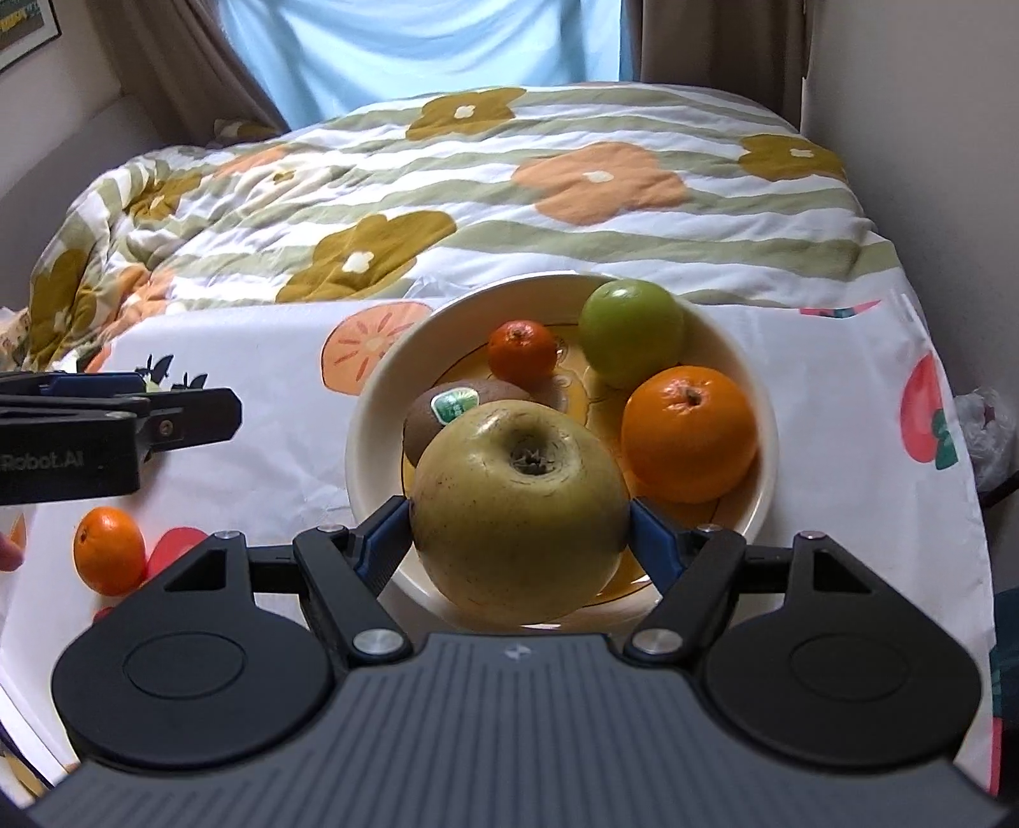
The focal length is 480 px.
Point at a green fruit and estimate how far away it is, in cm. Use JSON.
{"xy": [631, 323], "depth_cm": 21.7}
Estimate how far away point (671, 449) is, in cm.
17.6
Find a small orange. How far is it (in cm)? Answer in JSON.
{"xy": [688, 438], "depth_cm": 17.3}
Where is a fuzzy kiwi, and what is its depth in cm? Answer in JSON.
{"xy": [447, 400], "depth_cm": 20.7}
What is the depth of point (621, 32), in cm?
103.9
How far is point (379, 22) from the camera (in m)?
1.08
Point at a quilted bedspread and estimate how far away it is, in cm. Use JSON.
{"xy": [684, 188], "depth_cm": 67.7}
